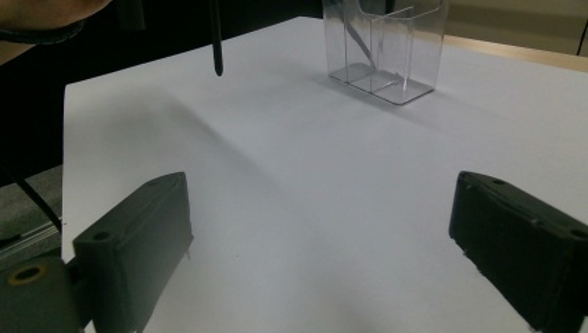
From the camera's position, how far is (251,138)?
0.991 feet

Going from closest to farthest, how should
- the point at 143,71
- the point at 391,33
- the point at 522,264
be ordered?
the point at 522,264 < the point at 391,33 < the point at 143,71

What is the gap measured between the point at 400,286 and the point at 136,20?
331 millimetres

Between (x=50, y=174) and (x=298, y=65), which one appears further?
(x=50, y=174)

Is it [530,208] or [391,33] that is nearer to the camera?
[530,208]

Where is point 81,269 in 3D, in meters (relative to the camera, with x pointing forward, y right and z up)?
(0.052, -0.037, -0.018)

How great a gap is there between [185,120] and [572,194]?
13.89 inches

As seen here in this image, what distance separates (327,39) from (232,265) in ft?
0.946

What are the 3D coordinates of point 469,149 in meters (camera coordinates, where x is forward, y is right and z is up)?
(0.242, 0.142, 0.014)

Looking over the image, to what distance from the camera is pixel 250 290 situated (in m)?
0.173

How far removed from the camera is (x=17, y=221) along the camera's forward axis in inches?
53.20

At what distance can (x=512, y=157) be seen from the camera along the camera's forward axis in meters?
0.228

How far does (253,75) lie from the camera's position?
43.3 centimetres

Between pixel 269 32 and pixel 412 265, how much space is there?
0.554 m

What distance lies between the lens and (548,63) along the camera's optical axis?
384mm

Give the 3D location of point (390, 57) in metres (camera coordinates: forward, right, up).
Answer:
(0.289, 0.093, 0.104)

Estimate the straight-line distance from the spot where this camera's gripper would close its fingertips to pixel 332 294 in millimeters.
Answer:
83

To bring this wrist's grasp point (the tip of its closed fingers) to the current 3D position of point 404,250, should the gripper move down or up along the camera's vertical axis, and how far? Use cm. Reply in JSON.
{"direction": "down", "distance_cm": 4.4}

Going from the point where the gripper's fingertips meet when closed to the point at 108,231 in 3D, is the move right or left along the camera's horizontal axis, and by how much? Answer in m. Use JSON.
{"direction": "left", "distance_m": 0.043}

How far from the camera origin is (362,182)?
0.753 feet

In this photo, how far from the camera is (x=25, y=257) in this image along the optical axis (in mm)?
1164

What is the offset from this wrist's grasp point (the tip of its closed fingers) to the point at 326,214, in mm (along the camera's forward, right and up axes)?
(98, 14, -27)

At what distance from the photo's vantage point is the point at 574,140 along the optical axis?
0.760 feet

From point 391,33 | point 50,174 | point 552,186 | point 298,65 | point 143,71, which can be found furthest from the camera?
point 50,174

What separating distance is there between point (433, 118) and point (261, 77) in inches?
9.51

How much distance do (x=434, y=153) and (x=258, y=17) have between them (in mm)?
1121

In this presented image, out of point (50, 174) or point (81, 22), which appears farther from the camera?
point (50, 174)
